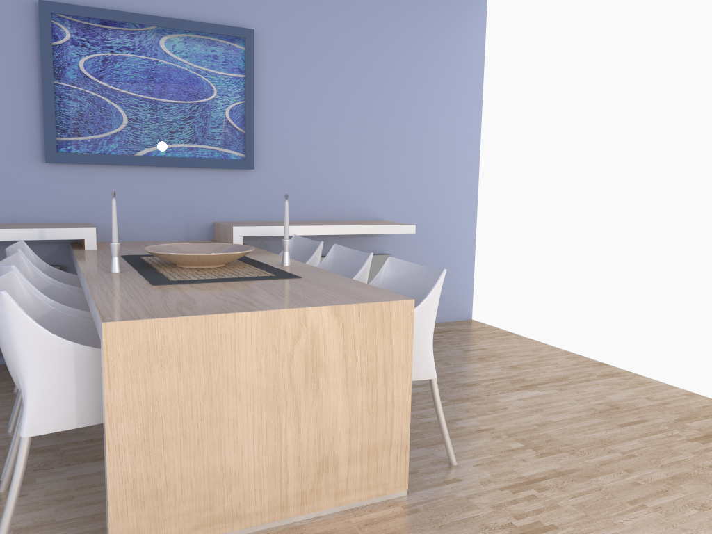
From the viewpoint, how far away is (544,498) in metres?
2.23

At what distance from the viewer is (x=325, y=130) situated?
173 inches

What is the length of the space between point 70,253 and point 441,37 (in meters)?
3.08

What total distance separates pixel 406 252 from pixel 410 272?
7.15ft

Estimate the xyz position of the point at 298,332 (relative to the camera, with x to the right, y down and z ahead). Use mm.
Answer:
(-181, 208, 1949)

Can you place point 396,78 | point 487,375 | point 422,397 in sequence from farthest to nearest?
1. point 396,78
2. point 487,375
3. point 422,397

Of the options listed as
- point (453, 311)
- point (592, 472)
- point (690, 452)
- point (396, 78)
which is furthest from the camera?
point (453, 311)

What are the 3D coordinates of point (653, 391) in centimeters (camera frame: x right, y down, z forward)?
(167, 69, 345)

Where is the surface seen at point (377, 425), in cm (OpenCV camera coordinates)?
(8, 55, 213)

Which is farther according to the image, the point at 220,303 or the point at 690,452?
the point at 690,452

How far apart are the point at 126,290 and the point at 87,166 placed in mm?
1894

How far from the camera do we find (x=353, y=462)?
2102 millimetres

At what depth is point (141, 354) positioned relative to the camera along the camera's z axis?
174 centimetres

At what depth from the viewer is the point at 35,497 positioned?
2.15 meters

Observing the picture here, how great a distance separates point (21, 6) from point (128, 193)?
46.4 inches

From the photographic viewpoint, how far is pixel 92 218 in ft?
12.4

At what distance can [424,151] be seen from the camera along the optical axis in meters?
4.79

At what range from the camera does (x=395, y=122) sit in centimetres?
465

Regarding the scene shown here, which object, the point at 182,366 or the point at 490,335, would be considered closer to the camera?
the point at 182,366

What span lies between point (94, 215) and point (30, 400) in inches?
88.3

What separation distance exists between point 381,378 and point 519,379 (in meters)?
1.74

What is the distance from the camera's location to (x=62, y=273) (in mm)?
3214

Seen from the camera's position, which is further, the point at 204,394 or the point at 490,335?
the point at 490,335
